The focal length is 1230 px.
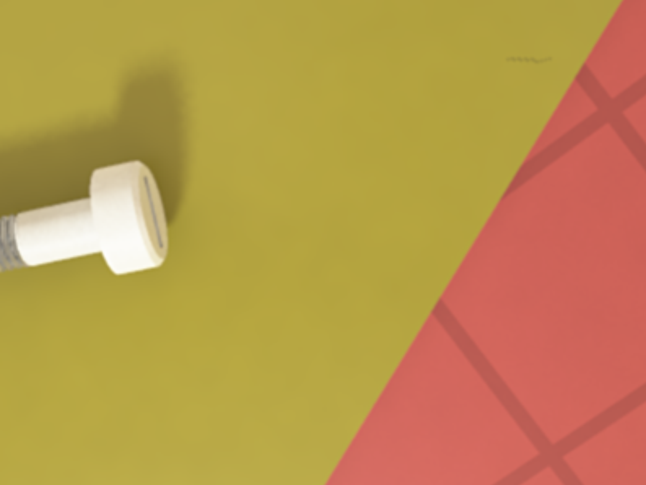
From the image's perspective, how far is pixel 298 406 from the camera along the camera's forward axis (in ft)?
0.752

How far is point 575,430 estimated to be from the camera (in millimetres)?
228

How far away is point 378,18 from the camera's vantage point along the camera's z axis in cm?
21.9

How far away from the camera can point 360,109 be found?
0.221 m

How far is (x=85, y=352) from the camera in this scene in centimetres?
23.1

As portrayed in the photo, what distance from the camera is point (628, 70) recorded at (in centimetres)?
21.9

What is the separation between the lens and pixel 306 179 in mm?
223

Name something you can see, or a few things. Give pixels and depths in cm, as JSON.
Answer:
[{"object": "bolt", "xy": [51, 233], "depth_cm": 21.3}]
